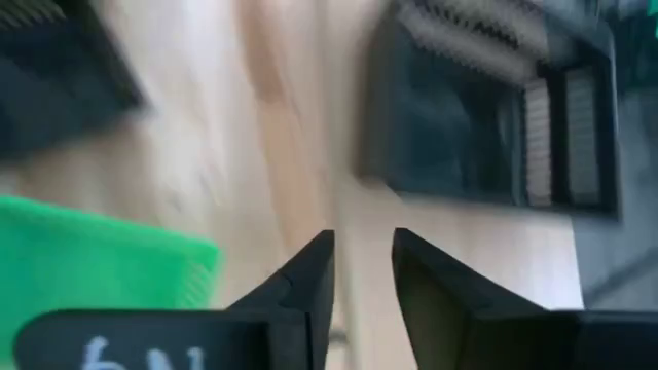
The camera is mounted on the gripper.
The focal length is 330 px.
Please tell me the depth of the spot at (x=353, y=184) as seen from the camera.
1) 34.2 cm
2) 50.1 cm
1
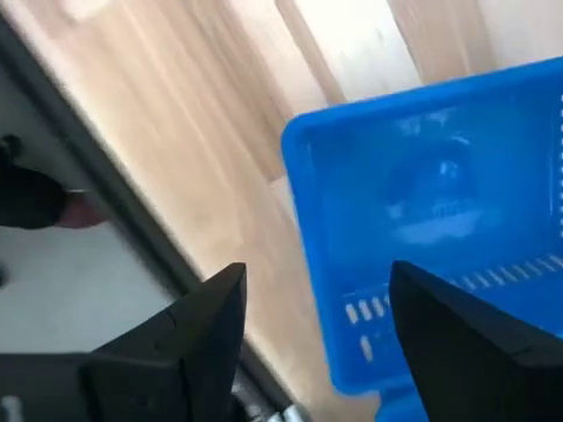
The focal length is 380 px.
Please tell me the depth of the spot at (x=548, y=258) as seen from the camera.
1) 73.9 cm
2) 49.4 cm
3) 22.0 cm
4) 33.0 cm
3
